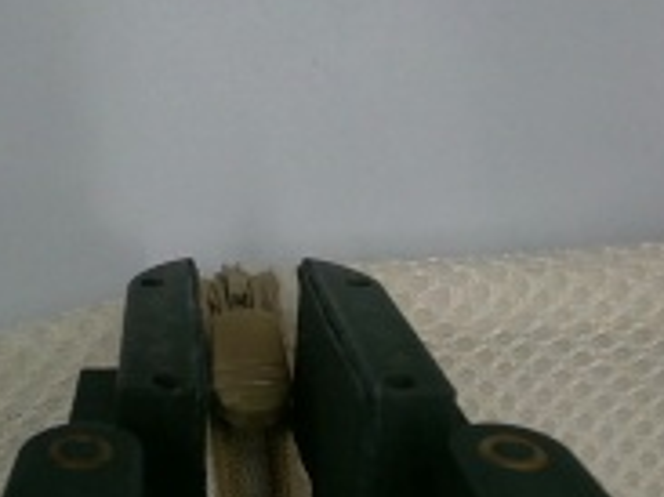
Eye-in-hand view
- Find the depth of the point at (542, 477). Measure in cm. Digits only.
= 6.7
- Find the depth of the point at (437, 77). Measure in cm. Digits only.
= 14.1
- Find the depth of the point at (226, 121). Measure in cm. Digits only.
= 13.2
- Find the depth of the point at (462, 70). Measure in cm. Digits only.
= 14.2
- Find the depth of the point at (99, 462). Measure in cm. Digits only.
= 6.2
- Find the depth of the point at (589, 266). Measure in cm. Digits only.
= 12.2
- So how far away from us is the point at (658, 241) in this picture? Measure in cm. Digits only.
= 14.4
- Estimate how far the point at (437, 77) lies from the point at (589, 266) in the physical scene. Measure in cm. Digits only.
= 4.1
